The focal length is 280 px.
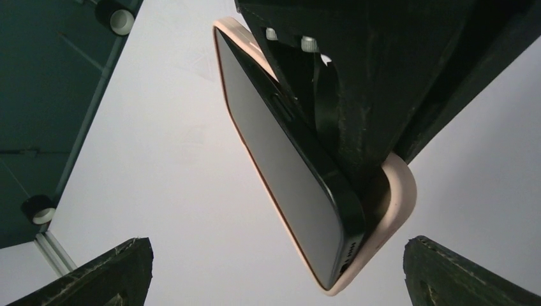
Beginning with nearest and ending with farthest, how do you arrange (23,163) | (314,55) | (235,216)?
(314,55)
(235,216)
(23,163)

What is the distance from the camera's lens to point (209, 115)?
20.36 inches

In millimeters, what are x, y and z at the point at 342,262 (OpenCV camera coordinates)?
(24, 38, 95)

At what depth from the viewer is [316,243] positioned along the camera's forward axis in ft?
0.358

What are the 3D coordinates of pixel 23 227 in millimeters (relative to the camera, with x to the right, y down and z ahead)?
(-1829, 552, 2013)

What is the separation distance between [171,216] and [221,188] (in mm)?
135

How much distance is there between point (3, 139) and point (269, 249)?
2.264 m

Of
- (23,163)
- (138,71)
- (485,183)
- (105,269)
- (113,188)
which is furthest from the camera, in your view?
(23,163)

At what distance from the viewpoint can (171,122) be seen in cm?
55.2

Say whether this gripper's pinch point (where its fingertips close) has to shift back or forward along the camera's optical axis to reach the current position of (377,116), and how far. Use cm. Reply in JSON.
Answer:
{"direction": "back", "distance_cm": 3.7}

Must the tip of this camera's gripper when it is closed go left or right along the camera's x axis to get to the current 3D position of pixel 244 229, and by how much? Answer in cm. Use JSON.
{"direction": "left", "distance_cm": 5.2}

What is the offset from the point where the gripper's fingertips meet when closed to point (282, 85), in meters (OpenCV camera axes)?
(0.002, -0.058, 0.000)

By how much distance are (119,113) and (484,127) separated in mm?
666

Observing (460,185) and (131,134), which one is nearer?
(460,185)

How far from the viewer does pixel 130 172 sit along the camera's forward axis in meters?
0.600

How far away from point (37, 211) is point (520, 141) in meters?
2.210

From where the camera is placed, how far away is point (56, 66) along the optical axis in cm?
181.4

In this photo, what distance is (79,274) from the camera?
66mm

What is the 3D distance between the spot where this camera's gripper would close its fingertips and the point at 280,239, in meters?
0.393

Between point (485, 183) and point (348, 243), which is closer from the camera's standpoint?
point (348, 243)

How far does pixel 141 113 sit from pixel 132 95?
4.7 centimetres

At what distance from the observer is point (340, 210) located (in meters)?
0.080

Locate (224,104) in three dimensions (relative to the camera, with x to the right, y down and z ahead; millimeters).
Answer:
(-86, -86, 505)

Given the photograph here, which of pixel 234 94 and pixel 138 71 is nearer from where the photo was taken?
pixel 234 94

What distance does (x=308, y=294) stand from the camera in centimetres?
45.4

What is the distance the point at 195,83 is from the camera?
20.74 inches

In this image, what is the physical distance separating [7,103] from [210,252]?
6.737ft
